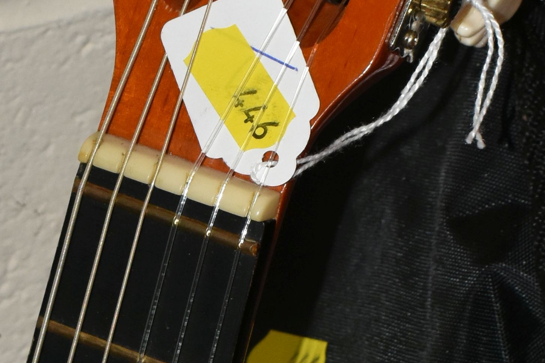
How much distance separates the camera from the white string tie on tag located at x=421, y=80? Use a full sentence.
The depth of the white string tie on tag located at x=421, y=80 is 583mm.
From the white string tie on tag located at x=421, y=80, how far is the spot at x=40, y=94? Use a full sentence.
Measured point to point, the white string tie on tag located at x=421, y=80 and the spot at x=40, y=94 are 144mm apart.
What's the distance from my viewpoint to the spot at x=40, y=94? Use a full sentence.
The scene depth at the spot at x=40, y=94 is 685mm.
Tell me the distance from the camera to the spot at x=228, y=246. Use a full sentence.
From where the picture was taken, the spot at x=228, y=246 is about 565mm away.
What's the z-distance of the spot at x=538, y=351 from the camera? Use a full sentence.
The distance between the camera and the spot at x=538, y=351 comes out to 626mm.
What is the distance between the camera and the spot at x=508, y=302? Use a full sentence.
The spot at x=508, y=302 has a depth from the camera of 631mm.
